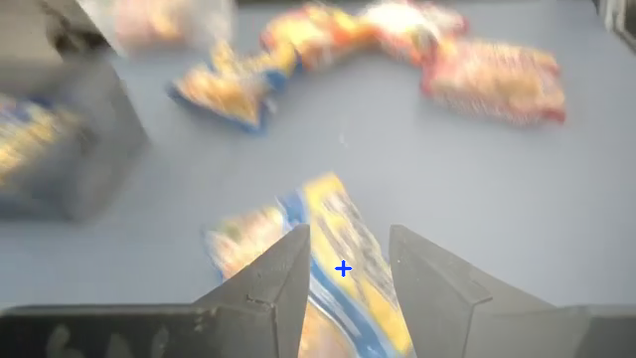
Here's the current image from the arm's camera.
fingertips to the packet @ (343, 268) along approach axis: 3 inches
